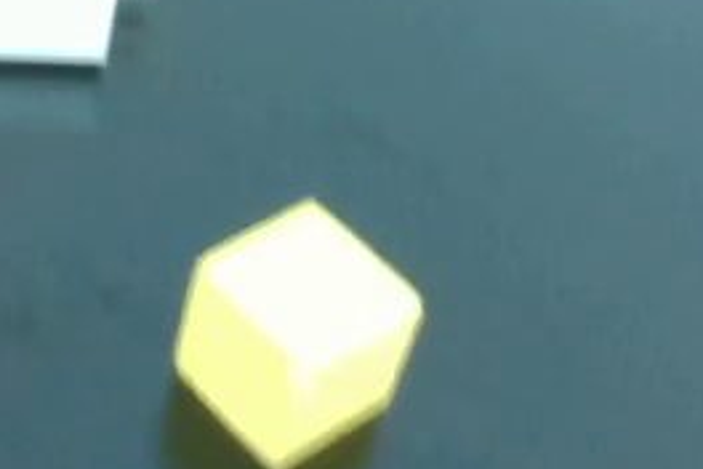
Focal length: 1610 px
At what distance from the camera does the yellow cube at 299,329 appear, in centimeters? Return JSON.

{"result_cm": 34.2}

Do you know how wide the yellow cube at 299,329 is, in centimeters? Return JSON.

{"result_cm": 5.1}

